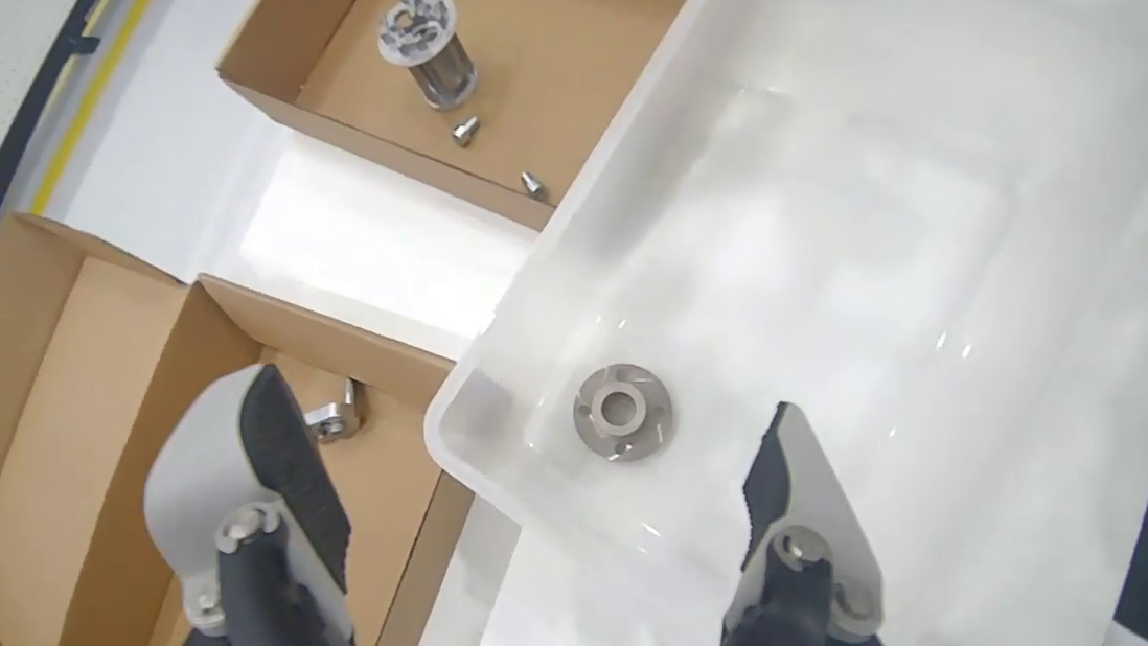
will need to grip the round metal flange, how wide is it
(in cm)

Around 5.4 centimeters.

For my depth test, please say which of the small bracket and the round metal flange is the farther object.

The small bracket.

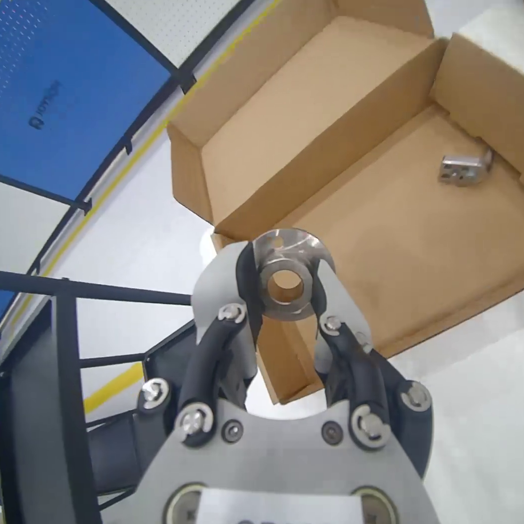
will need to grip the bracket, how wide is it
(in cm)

Around 2.9 centimeters.

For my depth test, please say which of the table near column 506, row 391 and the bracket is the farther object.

The bracket.

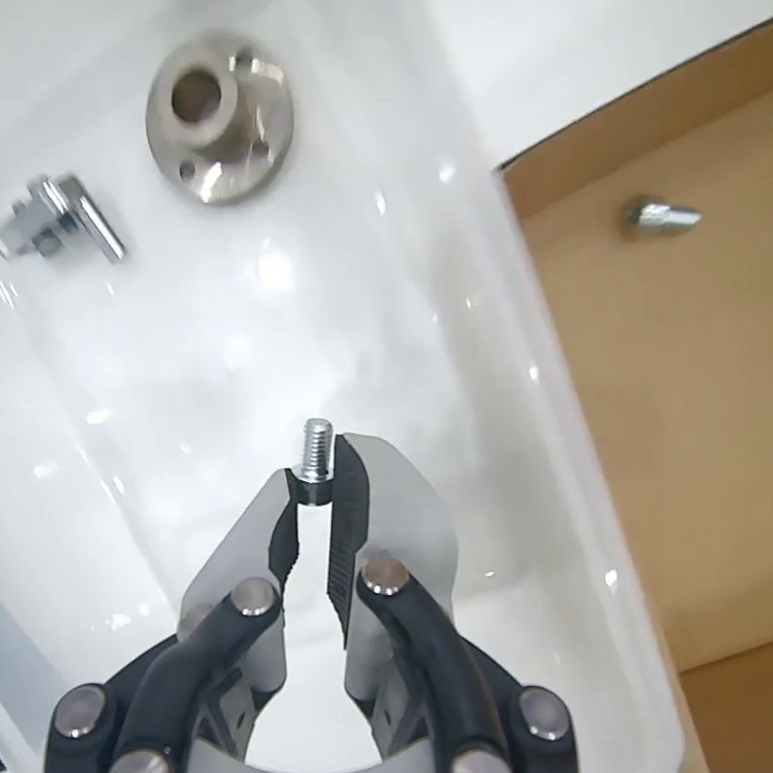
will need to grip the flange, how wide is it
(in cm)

Around 5.6 centimeters.

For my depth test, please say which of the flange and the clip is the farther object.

The clip.

